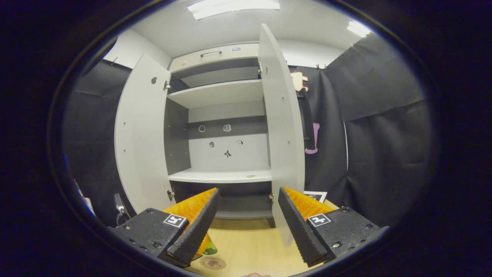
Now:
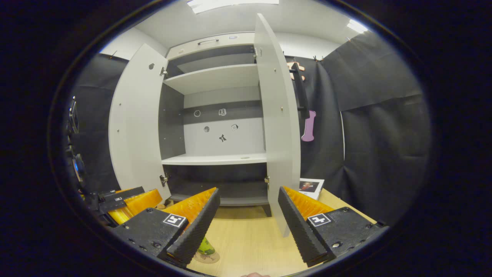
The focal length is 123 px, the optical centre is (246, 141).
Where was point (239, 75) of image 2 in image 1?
[244, 91]
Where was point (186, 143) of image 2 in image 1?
[191, 158]
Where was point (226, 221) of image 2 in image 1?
[232, 232]
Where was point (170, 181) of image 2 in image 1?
[177, 195]
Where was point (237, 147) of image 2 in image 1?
[242, 162]
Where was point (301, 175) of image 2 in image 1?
[305, 187]
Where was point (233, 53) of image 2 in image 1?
[237, 67]
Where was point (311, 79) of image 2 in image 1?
[315, 90]
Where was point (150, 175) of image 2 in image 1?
[158, 191]
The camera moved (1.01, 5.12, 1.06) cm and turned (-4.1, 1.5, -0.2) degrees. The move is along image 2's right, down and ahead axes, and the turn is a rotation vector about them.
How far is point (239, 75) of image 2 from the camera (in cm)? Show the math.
In image 1: (244, 91)
Lens distortion: too large to triangulate
Depth ≈ 52.9 cm
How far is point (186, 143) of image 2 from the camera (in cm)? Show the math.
In image 1: (191, 158)
Lens distortion: too large to triangulate
Depth ≈ 72.6 cm
